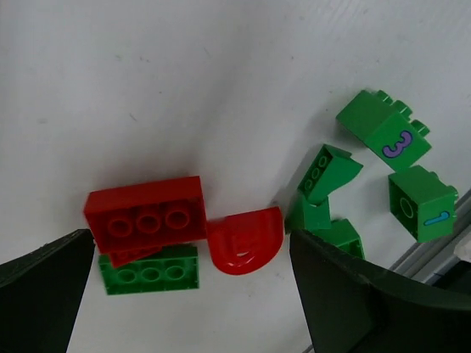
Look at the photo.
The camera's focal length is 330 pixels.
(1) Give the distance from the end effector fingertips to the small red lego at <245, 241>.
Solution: Around 61 mm to the small red lego at <245, 241>.
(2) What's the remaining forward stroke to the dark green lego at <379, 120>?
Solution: About 41 mm.
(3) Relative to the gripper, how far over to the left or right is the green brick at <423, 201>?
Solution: Approximately 127 mm right.
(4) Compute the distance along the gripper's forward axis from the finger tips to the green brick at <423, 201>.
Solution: Approximately 31 mm.
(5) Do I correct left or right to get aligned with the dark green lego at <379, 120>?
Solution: Right for the dark green lego at <379, 120>.
